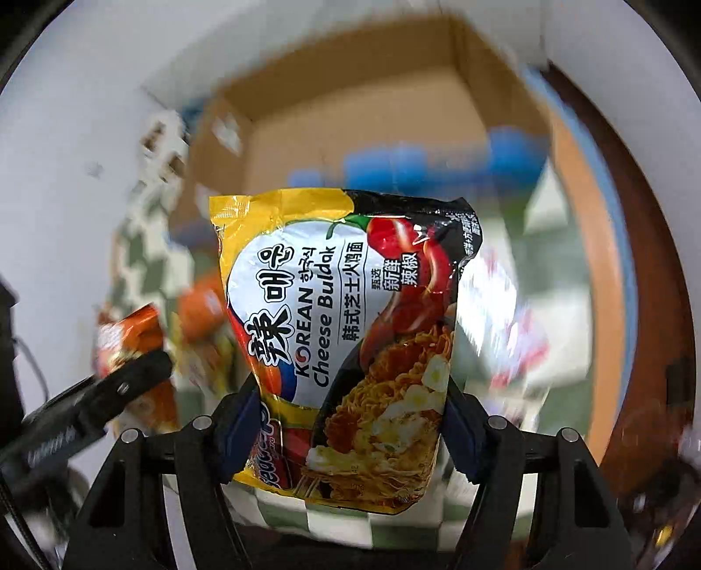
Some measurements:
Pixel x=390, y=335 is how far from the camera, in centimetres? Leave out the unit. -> 8.1
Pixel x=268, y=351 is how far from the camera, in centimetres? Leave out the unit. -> 8.6
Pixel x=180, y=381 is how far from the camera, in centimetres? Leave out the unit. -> 28.1
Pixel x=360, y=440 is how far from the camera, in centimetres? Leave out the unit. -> 8.6
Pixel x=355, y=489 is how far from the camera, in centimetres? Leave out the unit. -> 9.0
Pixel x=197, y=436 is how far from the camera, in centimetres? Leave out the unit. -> 6.2
